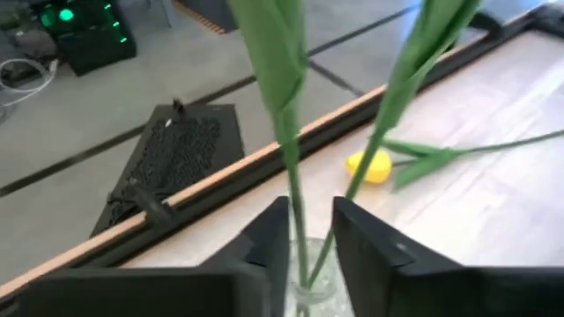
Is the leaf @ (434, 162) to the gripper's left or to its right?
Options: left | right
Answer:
right
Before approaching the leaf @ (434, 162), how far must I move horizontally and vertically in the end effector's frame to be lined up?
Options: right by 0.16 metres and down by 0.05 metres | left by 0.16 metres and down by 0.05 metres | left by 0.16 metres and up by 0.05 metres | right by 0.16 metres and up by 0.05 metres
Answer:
right by 0.16 metres and down by 0.05 metres
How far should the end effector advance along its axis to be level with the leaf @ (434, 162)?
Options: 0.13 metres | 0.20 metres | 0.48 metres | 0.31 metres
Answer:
0.20 metres
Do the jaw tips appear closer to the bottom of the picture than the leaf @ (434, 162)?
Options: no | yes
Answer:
yes
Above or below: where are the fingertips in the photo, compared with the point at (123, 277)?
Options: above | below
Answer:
above
